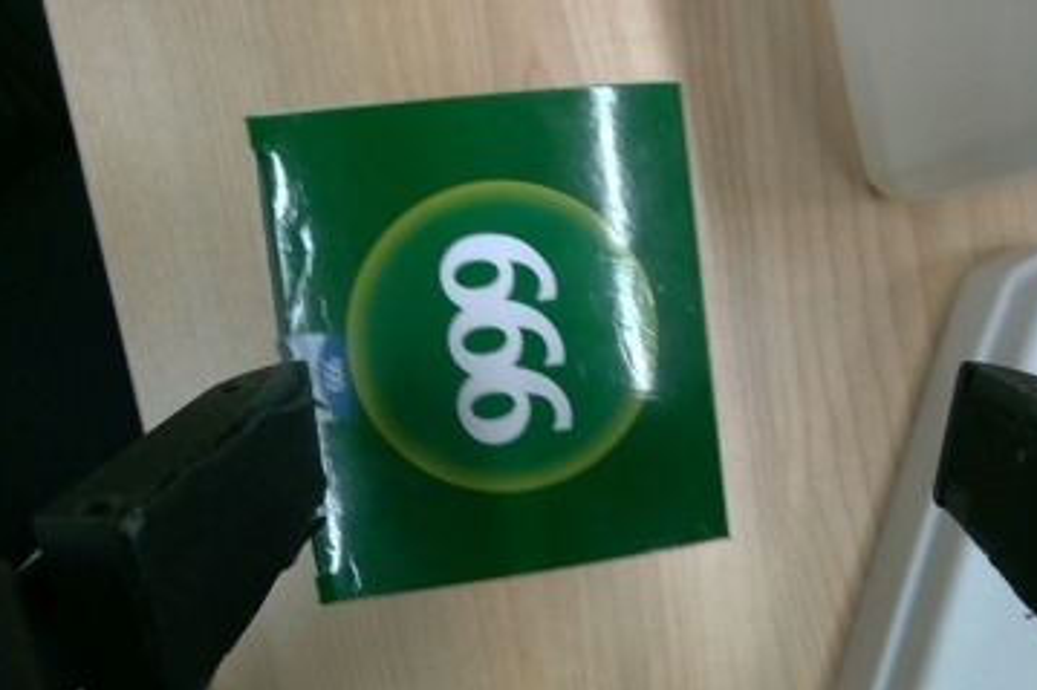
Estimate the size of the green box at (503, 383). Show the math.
Physical size ≈ 8.4 cm
Edges: (462, 99), (530, 571)
Size in pixels = √((530 - 462)² + (571 - 99)²) = 477 px
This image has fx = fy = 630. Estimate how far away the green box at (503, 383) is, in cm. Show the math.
Distance from the camera = focal length × physical size / size in pixels = 630 × 8.4 / 477 = 11.1 cm
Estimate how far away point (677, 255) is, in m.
0.113
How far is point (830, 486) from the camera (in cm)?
19.8
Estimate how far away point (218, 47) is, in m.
0.172
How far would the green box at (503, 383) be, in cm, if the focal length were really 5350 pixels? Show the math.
Distance from the camera = focal length × physical size / size in pixels = 5350 × 8.4 / 477 = 94.2 cm
